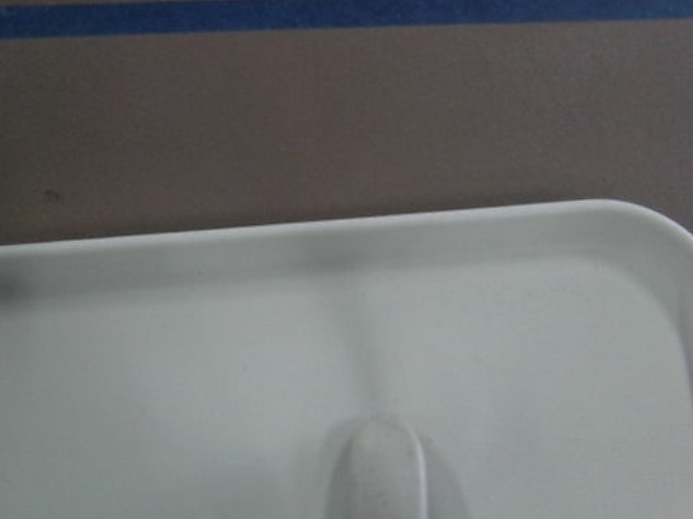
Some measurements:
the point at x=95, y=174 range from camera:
6.9 inches
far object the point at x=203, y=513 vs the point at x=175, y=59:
the point at x=175, y=59
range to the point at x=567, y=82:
7.5 inches
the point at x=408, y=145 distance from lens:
7.2 inches
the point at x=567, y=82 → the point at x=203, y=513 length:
5.9 inches
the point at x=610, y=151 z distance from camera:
7.3 inches
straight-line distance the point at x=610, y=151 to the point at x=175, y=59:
4.8 inches
